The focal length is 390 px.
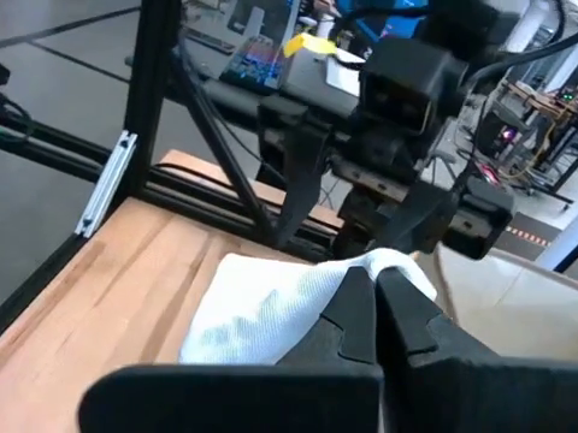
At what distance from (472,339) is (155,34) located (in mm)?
503

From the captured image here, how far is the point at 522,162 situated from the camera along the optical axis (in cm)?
423.3

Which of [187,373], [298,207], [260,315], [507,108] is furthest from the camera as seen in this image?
[507,108]

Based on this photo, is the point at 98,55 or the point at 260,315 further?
the point at 98,55

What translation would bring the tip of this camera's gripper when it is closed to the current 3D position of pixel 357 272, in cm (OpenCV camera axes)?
(-0.3, -0.5, -1.0)

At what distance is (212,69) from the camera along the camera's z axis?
3.135 ft

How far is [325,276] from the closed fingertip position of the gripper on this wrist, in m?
0.011

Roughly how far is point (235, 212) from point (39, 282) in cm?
28.8

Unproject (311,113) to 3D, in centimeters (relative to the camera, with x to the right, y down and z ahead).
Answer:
(1.6, -7.0, 26.7)

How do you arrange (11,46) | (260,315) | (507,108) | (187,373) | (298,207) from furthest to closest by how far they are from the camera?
(507,108), (11,46), (298,207), (260,315), (187,373)

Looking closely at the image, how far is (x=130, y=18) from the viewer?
3727 millimetres

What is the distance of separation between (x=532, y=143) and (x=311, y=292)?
5.023 metres

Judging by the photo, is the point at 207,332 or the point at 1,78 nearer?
the point at 207,332

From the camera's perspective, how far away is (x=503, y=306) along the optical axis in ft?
1.656

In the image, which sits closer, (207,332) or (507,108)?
(207,332)

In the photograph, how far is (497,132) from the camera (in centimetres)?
433.7

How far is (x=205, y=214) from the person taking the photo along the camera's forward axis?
619mm

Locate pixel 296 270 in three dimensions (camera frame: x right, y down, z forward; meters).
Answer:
(0.003, 0.017, 0.122)

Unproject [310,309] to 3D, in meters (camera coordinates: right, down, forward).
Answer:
(0.006, 0.026, 0.109)

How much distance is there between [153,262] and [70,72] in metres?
2.575

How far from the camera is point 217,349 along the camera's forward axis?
113 millimetres

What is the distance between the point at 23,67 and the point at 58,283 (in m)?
2.549

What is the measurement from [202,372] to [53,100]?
268.1 cm

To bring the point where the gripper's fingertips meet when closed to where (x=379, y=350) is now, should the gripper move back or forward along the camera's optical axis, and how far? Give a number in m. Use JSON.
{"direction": "back", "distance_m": 0.024}

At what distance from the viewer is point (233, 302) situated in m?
0.124

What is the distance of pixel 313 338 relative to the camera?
0.213 ft

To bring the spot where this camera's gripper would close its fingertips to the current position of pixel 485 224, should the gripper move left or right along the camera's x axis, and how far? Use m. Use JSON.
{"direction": "right", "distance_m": 0.104}
